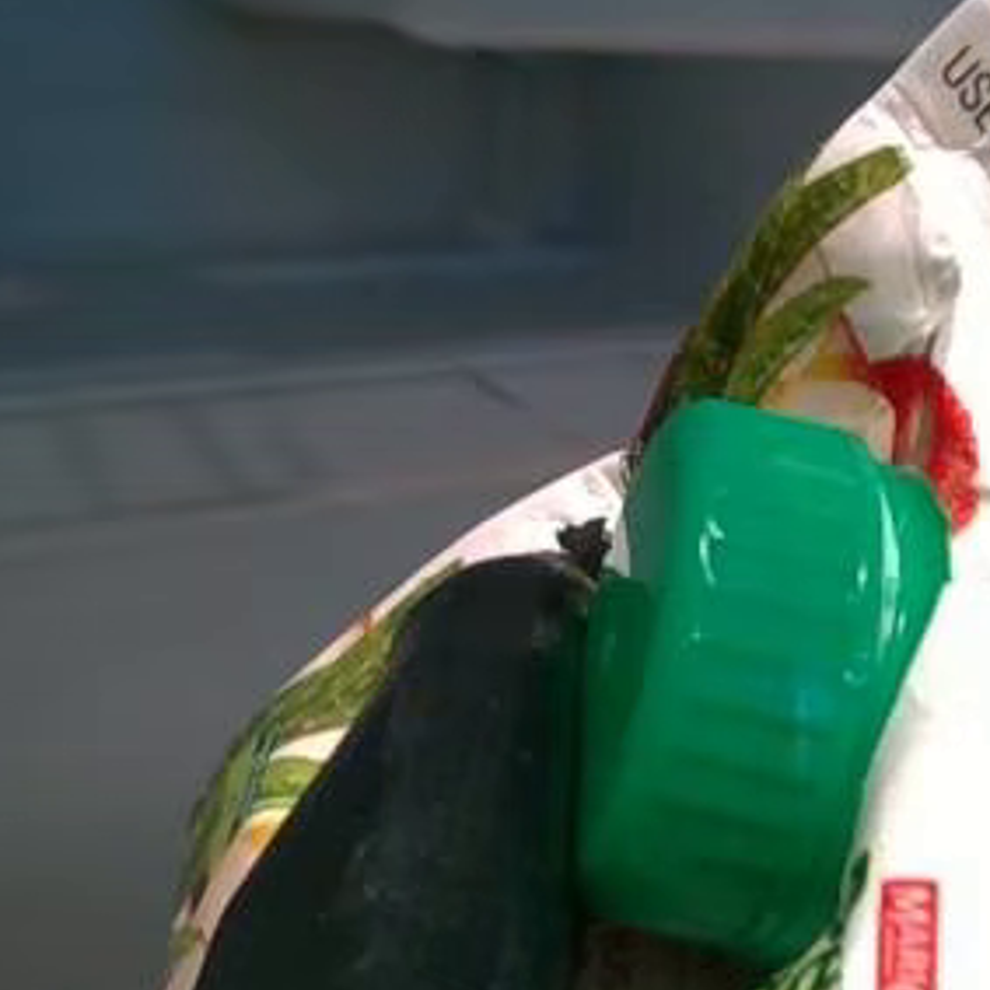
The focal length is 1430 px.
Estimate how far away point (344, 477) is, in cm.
34.5
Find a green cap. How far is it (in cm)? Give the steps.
Pixel: (778, 568)
Endpoints: (663, 931), (822, 423)
Size in the image = √((822 − 663)² + (931 − 423)²) = 532 px
Physical size ≈ 2.7 cm
Distance = focal length × physical size / size in the image = 1430 × 2.7 / 532 = 7.3 cm
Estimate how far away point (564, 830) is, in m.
0.069
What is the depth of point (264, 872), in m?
0.066
